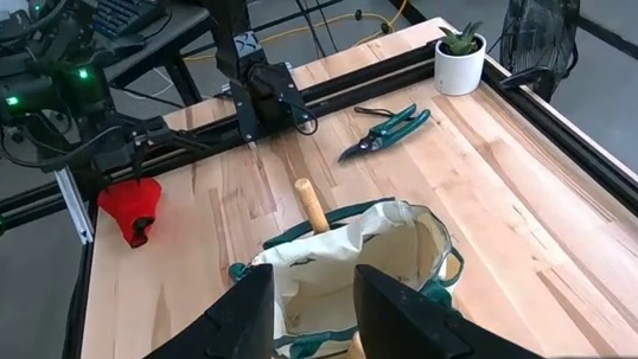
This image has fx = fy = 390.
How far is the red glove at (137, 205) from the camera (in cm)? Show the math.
True span ~ 9.7 cm
Edges: (116, 222), (160, 188)
Span in the image = sqrt((160 - 116)**2 + (222 - 188)**2) = 56 px
Distance = focal length * true span / span in the image = 390 * 9.7 / 56 = 67.6 cm
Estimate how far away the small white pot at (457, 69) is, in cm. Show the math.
True span ~ 7.4 cm
Edges: (436, 64), (483, 65)
Span in the image = sqrt((483 - 436)**2 + (65 - 64)**2) = 47 px
Distance = focal length * true span / span in the image = 390 * 7.4 / 47 = 61.4 cm
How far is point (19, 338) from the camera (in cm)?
163.0
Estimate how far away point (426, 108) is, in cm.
65.3
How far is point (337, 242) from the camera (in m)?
0.39
